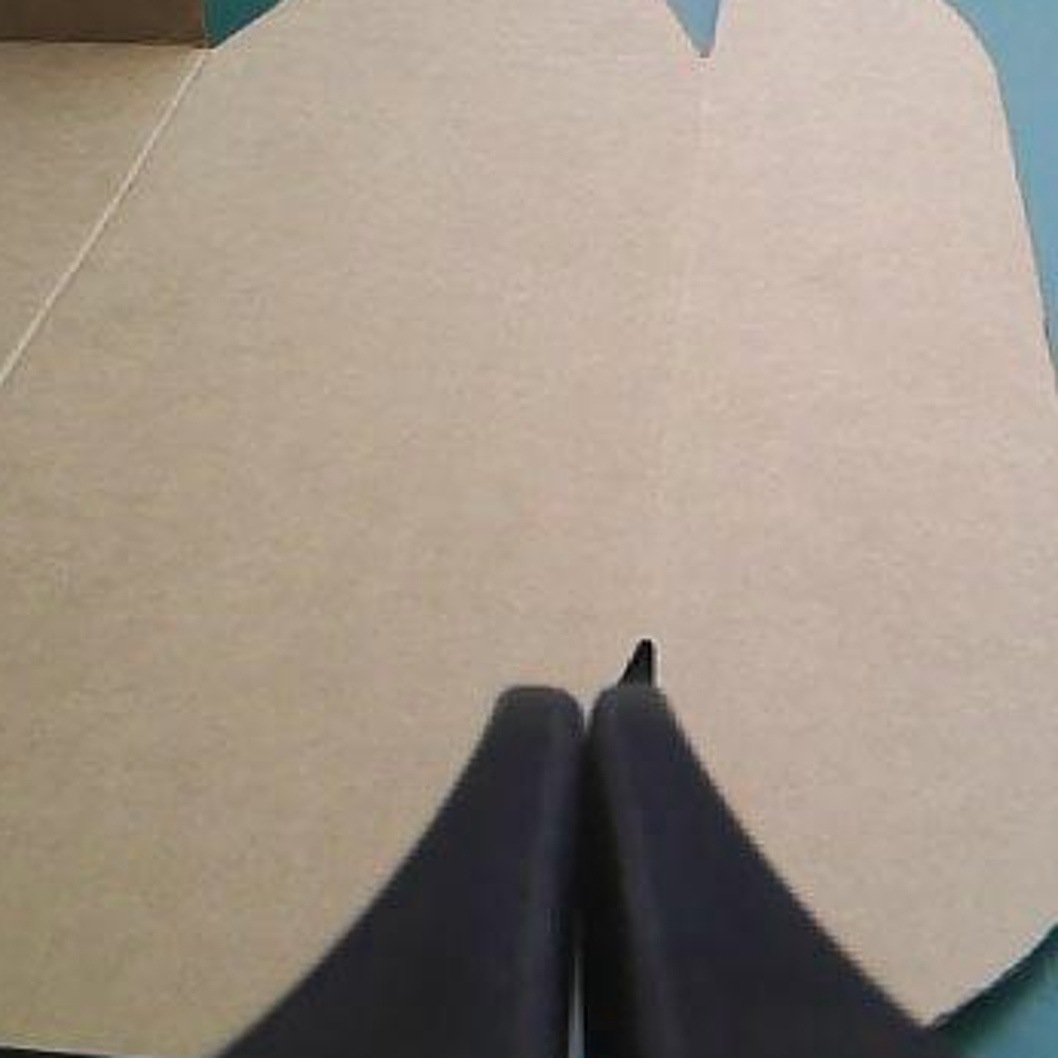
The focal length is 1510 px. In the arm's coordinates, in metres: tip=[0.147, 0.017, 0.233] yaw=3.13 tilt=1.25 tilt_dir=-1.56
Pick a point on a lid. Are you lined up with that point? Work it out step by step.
Lid: at (451, 347)
Going straight down, the gripper lands: below the picture
Error right in the picture ≈ -0.043 m
Error up in the picture ≈ 0.251 m
Picture right, in the arm's axes = (cos(yaw), sin(yaw)) = (cos(3.13), sin(3.13)) = (-1.000, 0.012)
Picture up, in the arm's axes = (-sin(yaw), cos(yaw)) = (-0.012, -1.000)
Move = error right * picture right + error up * picture up = -0.043 * (-1.000, 0.012) + 0.251 * (-0.012, -1.000) = (0.040, -0.252) m
New position = tip + move = (0.147, 0.017) + (0.040, -0.252) = (0.187, -0.235) m
Length of the move = sqrt(0.040^2 + (-0.252)^2) = 0.255 m
Lined up (within 0.02 m)? 0.255 >= 0.02, so no
